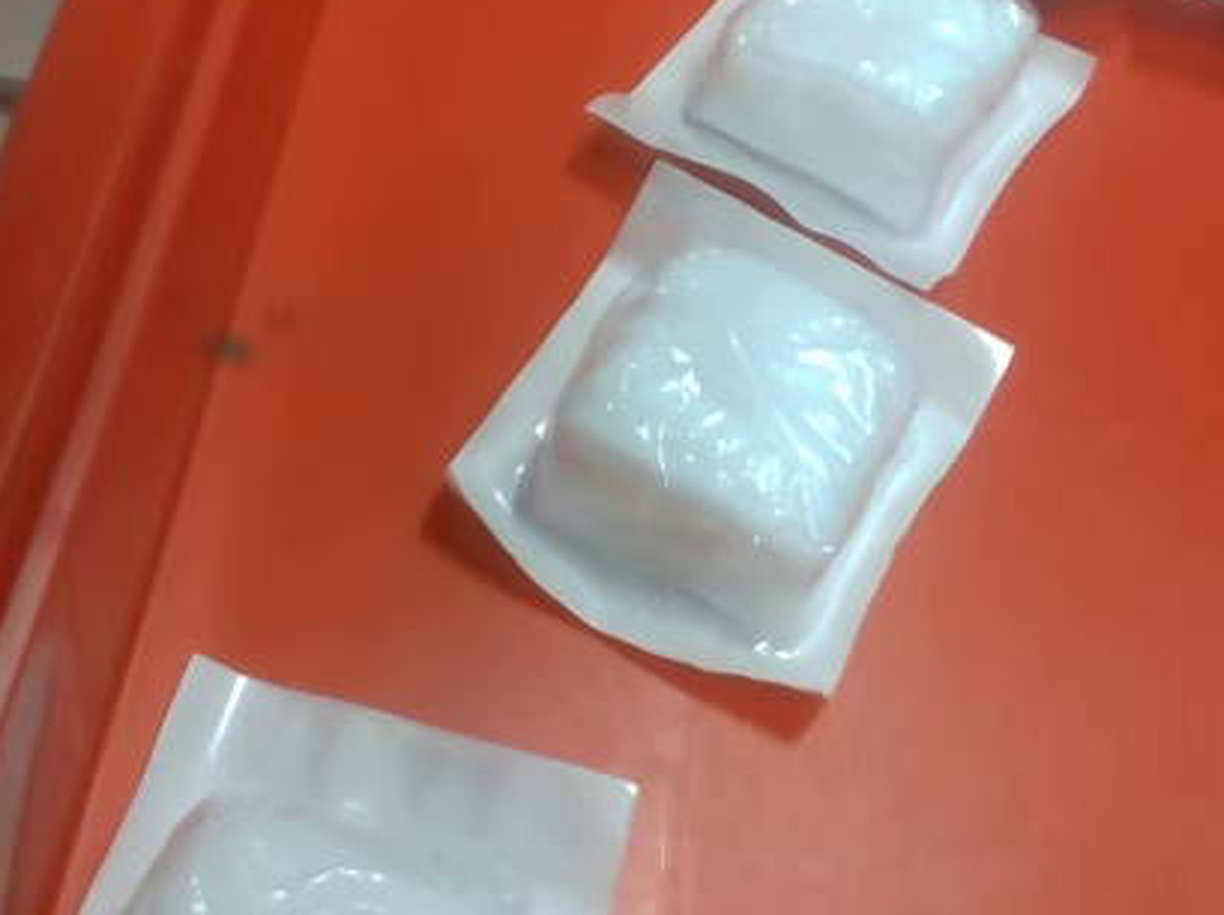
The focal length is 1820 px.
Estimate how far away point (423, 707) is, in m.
0.278
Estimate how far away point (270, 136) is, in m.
0.326
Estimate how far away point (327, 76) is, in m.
0.348
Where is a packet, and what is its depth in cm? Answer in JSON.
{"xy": [722, 441], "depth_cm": 27.9}
